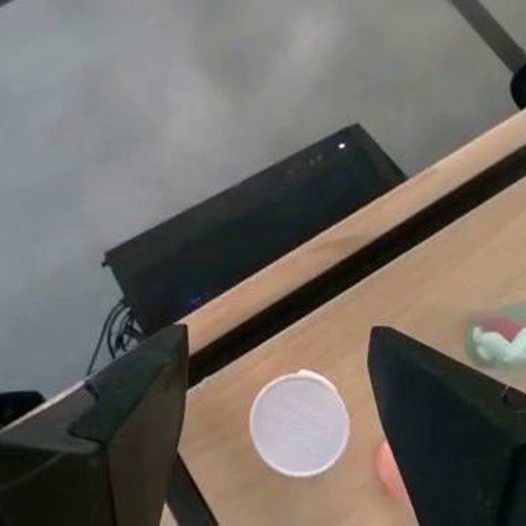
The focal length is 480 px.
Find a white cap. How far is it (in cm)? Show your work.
Location: (297, 409)
Endpoints: (256, 446), (342, 403)
Size in pixels = √((342 - 256)² + (446 - 403)²) = 96 px
Actual size ≈ 3.5 cm
Distance from the camera = focal length · actual size / size in pixels = 480 · 3.5 / 96 = 17.5 cm
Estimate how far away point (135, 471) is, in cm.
6.7
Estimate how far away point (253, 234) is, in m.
0.699
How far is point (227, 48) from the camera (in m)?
1.292
